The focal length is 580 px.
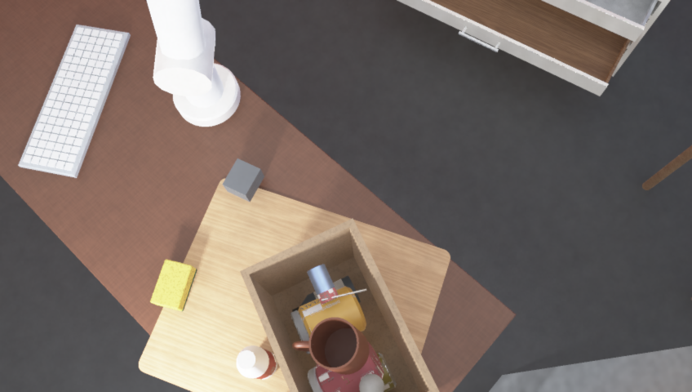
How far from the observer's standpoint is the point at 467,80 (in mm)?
2069

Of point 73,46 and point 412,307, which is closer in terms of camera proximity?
point 412,307

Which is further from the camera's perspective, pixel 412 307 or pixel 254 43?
pixel 254 43

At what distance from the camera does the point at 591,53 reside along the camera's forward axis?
1.877 meters

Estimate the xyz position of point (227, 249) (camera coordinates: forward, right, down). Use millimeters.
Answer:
(1172, -239, 107)

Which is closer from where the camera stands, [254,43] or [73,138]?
[73,138]

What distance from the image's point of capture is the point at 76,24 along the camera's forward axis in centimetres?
136.8

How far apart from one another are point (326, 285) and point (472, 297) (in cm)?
31.5

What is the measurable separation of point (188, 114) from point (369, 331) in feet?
1.926

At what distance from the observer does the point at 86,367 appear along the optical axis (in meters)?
1.810

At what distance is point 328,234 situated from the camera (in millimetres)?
945

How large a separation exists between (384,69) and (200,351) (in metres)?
1.310

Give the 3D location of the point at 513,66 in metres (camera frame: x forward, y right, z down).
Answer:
(2.078, 0.597, -0.460)

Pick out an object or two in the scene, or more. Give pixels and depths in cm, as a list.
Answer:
- battery [322,283]: 97.9 cm
- keyboard [75,101]: 128.2 cm
- bottle [256,363]: 96.8 cm
- mug [336,346]: 95.3 cm

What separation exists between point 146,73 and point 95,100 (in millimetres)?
126

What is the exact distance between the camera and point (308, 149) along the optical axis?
123.8 centimetres

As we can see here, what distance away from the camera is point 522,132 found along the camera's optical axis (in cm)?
199.4

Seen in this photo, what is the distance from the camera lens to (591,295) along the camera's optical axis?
180.9cm
